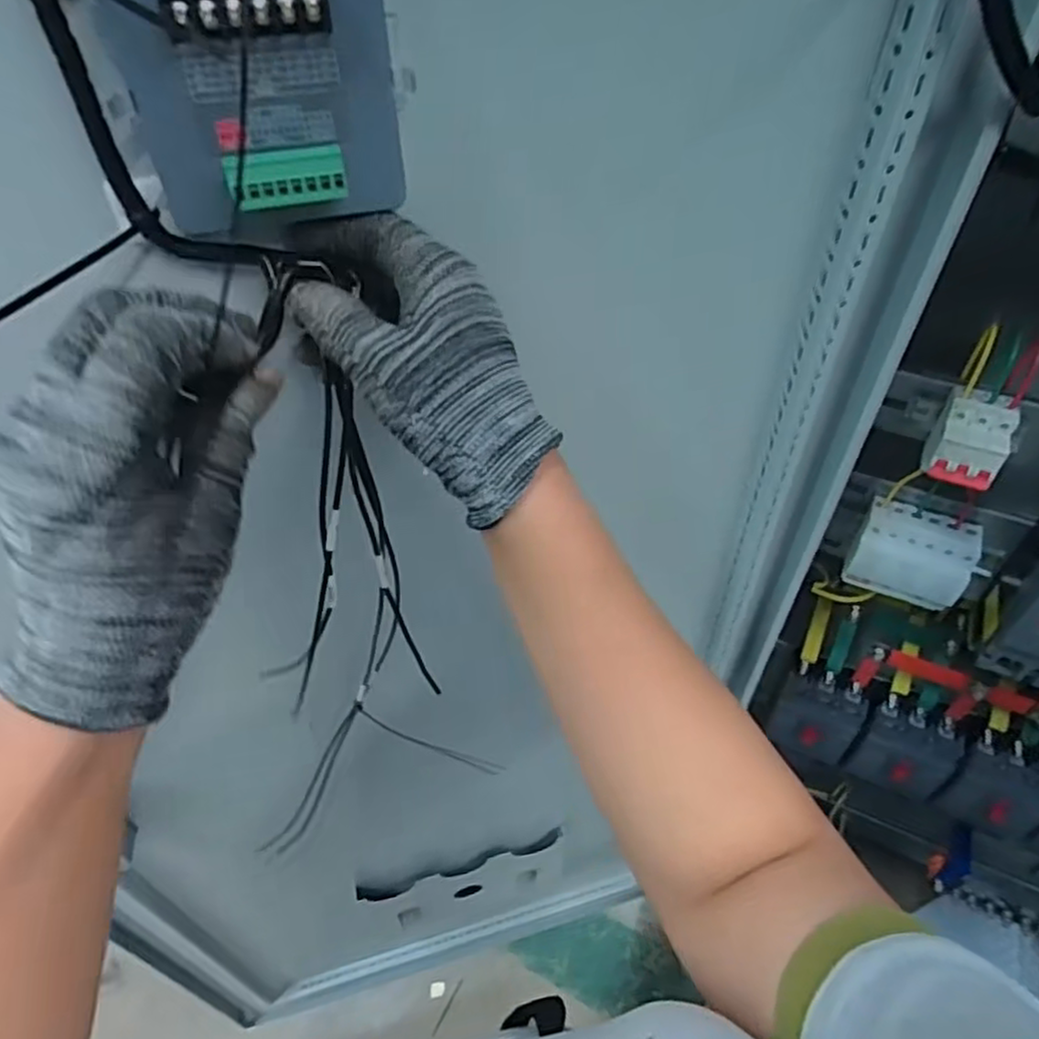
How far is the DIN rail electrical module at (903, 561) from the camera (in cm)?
77.7
